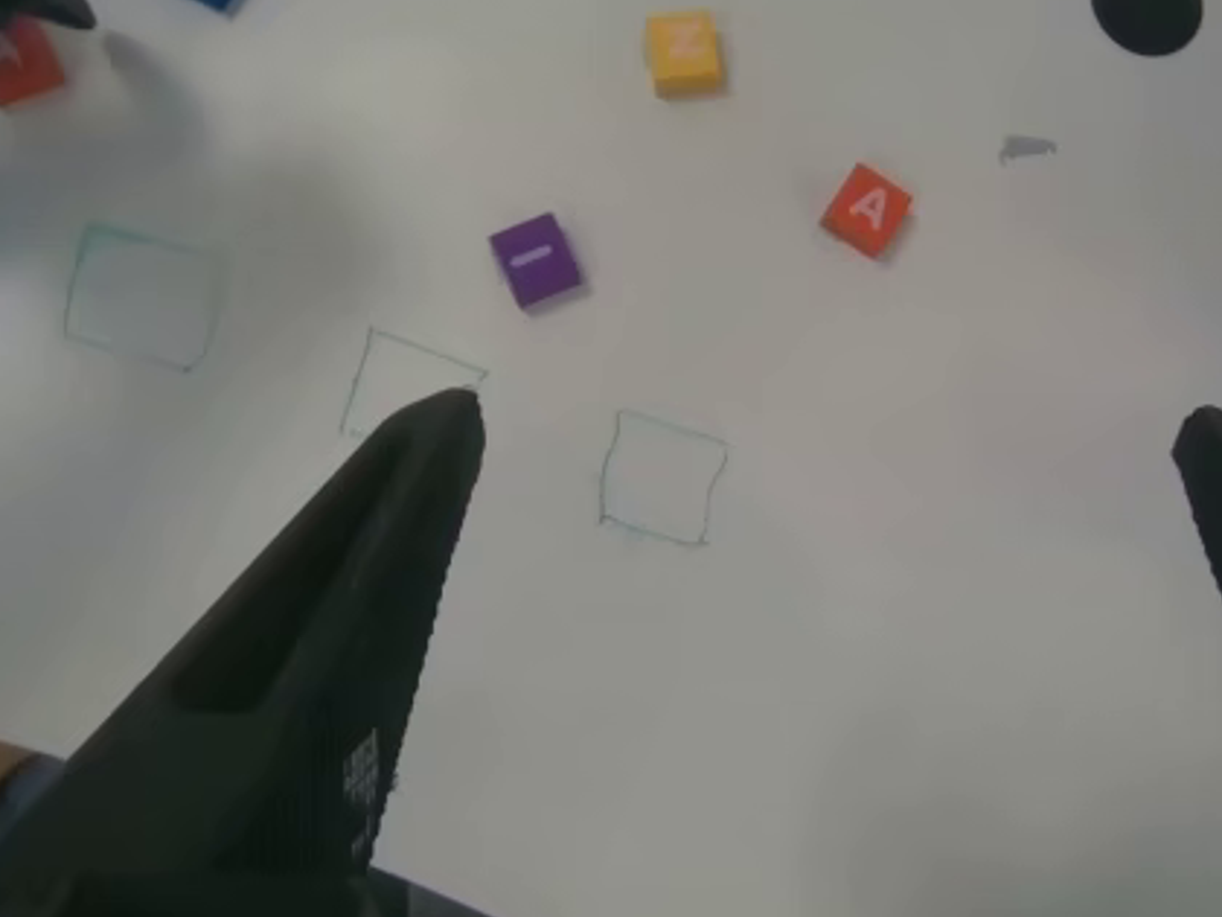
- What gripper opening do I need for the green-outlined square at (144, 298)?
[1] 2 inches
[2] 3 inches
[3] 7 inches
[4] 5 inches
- [1]
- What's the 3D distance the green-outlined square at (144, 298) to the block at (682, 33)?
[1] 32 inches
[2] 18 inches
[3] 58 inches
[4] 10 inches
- [4]
